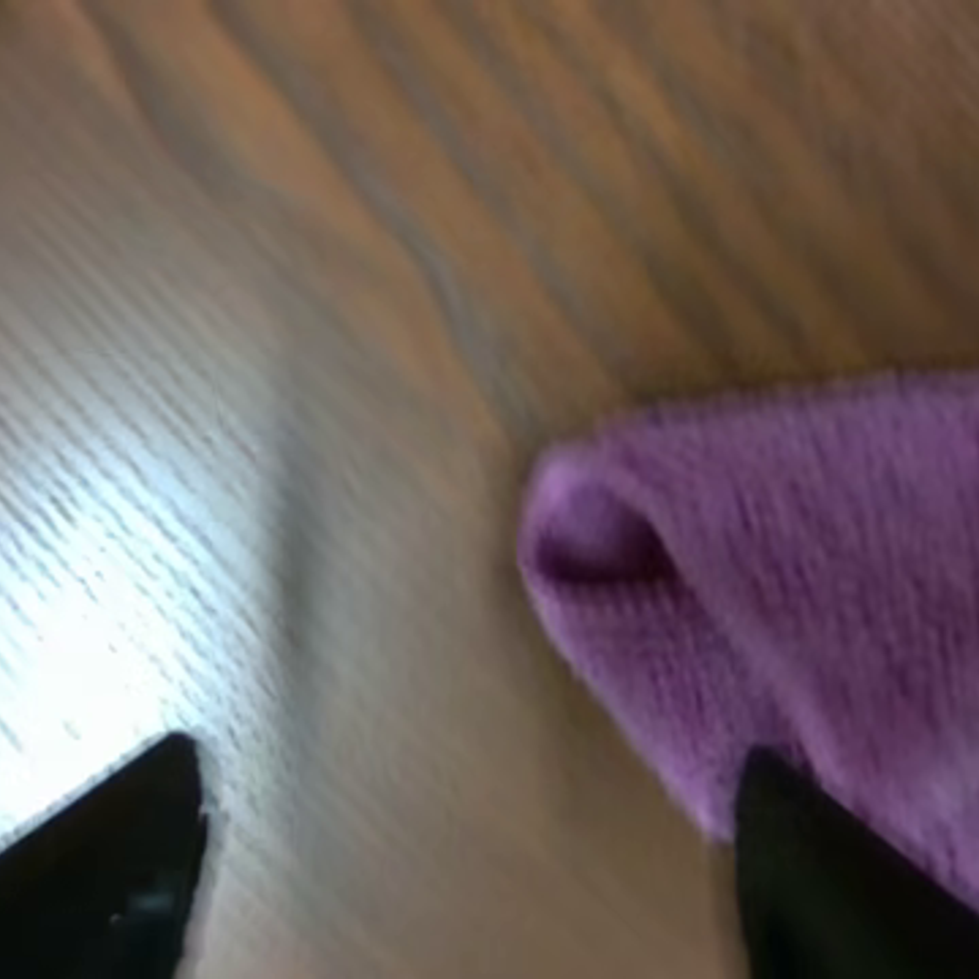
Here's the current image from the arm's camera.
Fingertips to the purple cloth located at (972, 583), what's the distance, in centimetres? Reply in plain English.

The separation between the fingertips and the purple cloth measures 9.2 cm.

